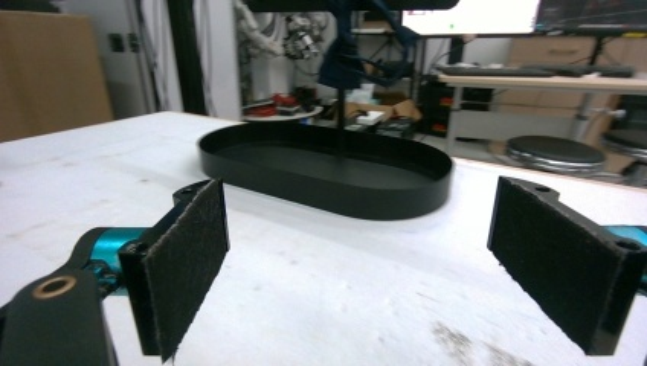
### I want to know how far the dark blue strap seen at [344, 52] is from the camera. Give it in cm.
37.1cm or so.

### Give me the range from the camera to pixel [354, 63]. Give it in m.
Pixel [354, 63] sits about 0.377m away.

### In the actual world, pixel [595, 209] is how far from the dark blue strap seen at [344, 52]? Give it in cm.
~29.5cm

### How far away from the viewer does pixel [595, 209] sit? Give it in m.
It's about 0.306m away.

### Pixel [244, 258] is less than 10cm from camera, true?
No.

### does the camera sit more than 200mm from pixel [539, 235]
No.

